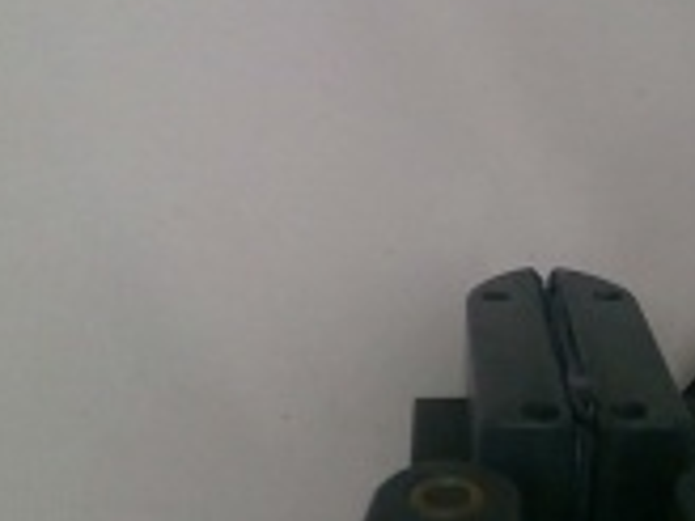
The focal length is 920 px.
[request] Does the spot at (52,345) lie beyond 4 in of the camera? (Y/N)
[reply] Y.
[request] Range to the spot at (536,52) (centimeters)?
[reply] 12.4 cm.
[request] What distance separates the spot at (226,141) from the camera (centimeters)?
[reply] 13.0 cm.
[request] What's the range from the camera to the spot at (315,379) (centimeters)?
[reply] 12.3 cm.
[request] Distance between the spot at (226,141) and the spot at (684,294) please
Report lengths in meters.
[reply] 0.065 m.
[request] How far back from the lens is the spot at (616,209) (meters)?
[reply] 0.119 m.
